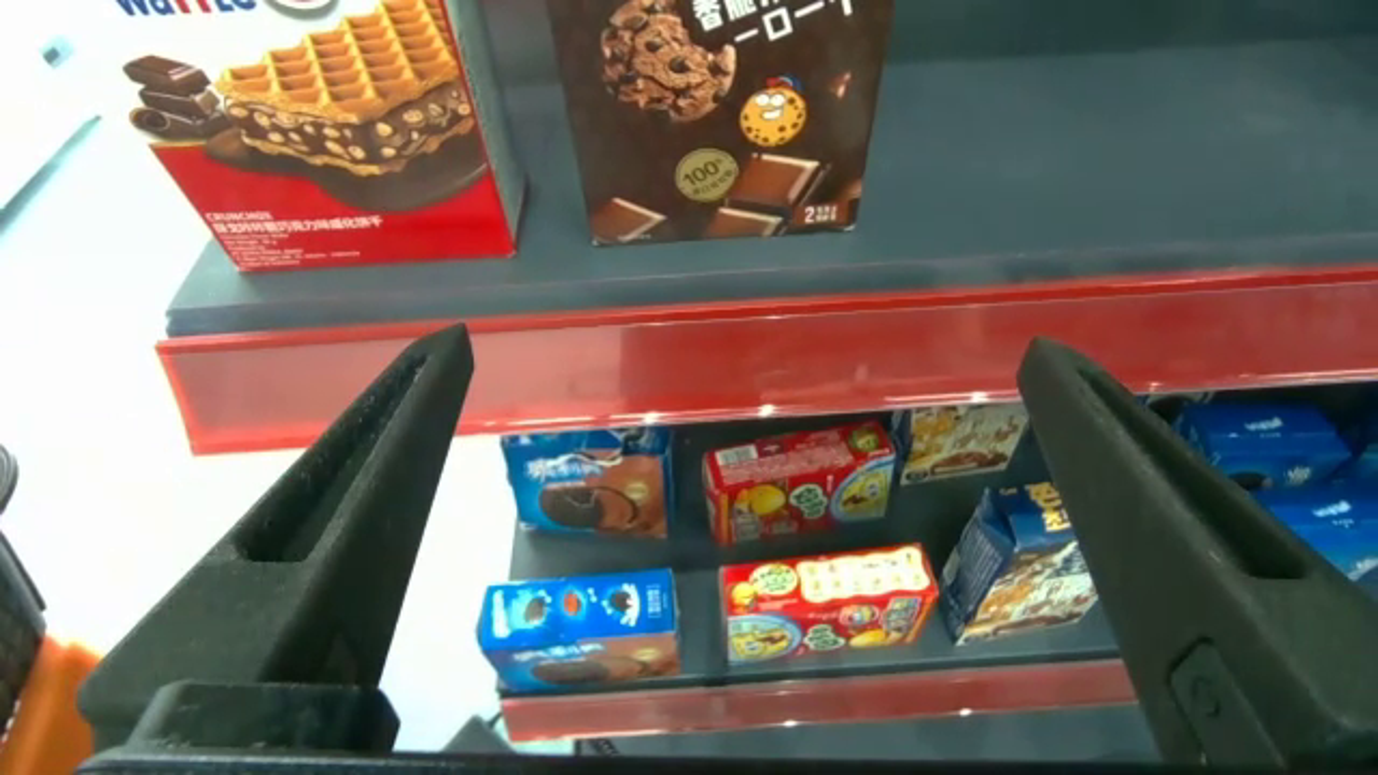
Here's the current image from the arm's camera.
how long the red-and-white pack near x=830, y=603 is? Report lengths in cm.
Estimated 15.2 cm.
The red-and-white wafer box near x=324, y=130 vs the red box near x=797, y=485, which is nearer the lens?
The red-and-white wafer box is the nearer one.
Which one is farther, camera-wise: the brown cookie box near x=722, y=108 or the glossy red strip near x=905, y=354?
The glossy red strip, it's more distant.
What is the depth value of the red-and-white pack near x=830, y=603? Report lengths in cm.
Roughly 49.4 cm.
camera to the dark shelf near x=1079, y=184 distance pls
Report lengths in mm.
Somewhere near 256 mm.
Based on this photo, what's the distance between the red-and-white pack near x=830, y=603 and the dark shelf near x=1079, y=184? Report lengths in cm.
About 32.9 cm apart.
